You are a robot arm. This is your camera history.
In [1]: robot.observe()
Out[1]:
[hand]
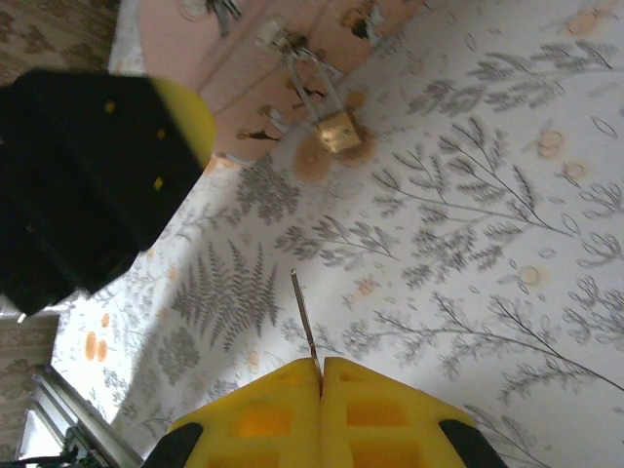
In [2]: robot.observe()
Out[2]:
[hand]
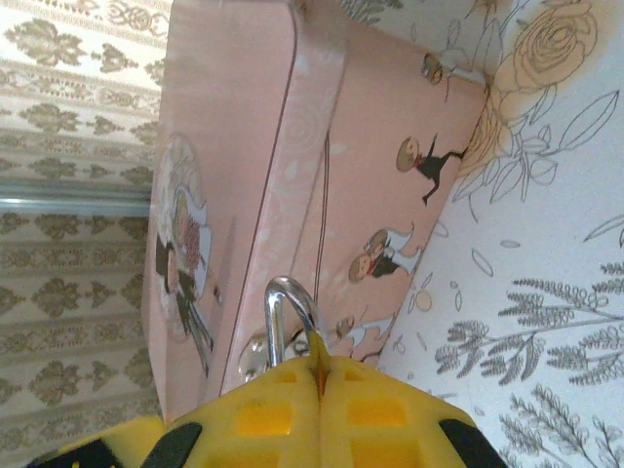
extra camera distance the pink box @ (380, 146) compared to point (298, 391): 5.5cm
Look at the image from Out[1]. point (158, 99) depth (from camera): 12.7cm
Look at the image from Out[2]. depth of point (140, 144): 62.2cm
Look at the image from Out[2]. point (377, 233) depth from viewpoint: 15.0cm
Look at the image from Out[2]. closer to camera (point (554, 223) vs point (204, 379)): Point (554, 223)
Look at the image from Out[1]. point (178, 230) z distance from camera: 41.1cm
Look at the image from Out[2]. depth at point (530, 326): 13.3cm
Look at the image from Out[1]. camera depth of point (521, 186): 19.7cm
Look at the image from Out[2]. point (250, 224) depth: 12.6cm
